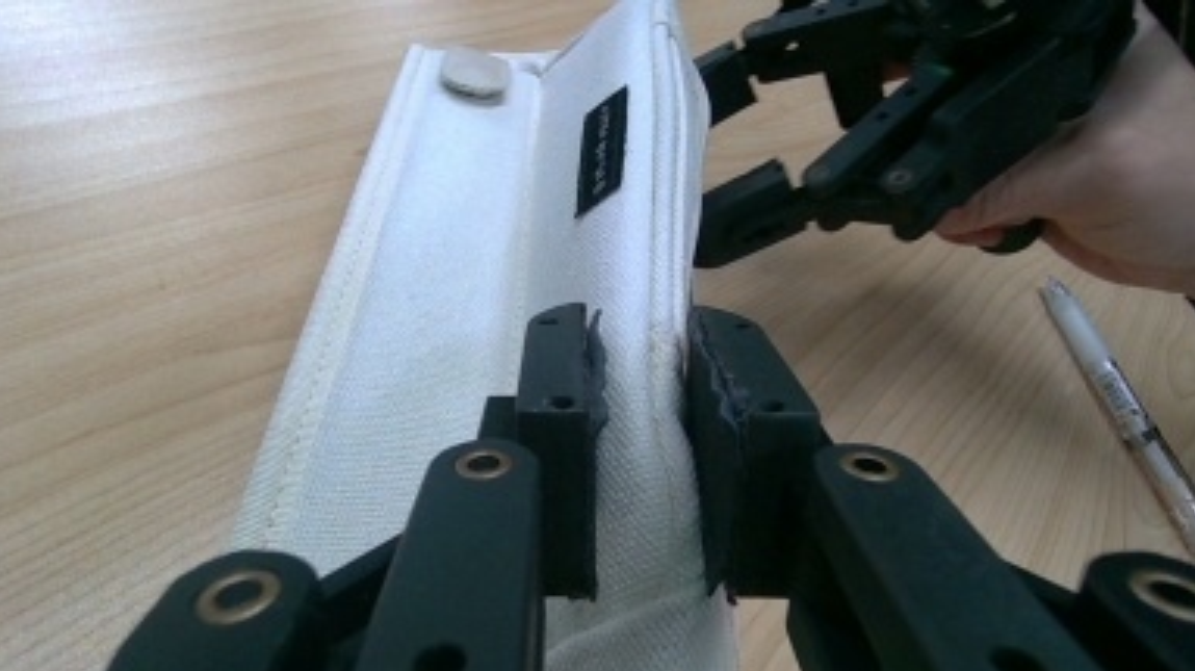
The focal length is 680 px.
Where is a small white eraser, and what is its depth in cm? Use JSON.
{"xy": [472, 70], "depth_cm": 25.0}
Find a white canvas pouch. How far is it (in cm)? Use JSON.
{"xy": [472, 244], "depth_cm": 21.1}
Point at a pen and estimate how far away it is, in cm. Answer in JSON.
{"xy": [1187, 507], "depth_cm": 25.9}
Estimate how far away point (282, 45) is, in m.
0.264
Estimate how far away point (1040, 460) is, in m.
0.258
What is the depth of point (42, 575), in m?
0.140
